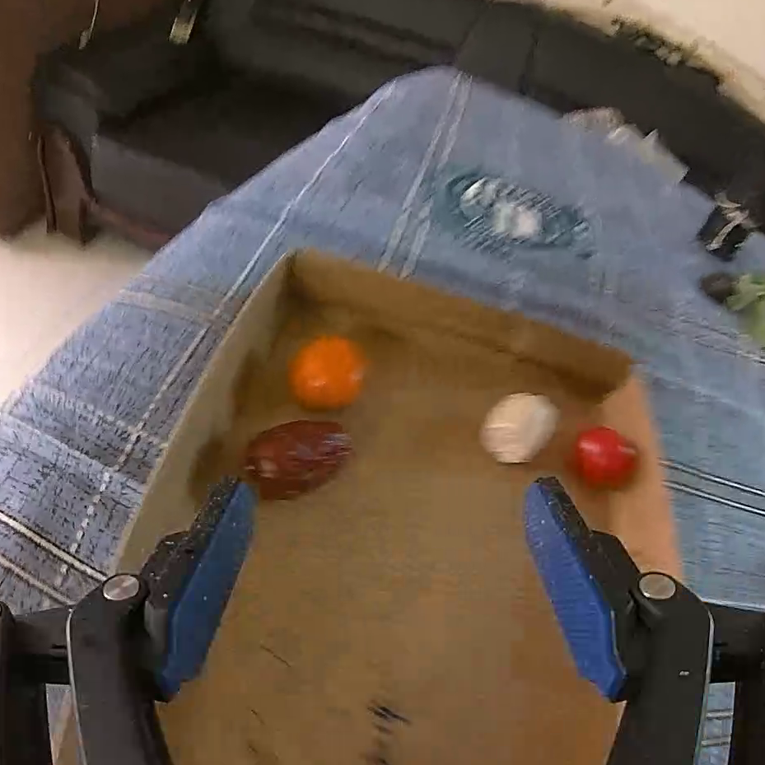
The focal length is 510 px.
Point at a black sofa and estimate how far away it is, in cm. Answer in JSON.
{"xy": [392, 44], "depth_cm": 117.7}
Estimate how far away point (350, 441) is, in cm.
22.2
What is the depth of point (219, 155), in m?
1.014
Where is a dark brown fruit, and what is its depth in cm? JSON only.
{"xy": [298, 456], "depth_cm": 19.1}
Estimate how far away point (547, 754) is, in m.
0.143
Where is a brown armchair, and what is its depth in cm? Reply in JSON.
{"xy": [6, 70], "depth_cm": 83.2}
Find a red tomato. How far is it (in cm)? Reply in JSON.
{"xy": [604, 454], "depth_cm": 23.3}
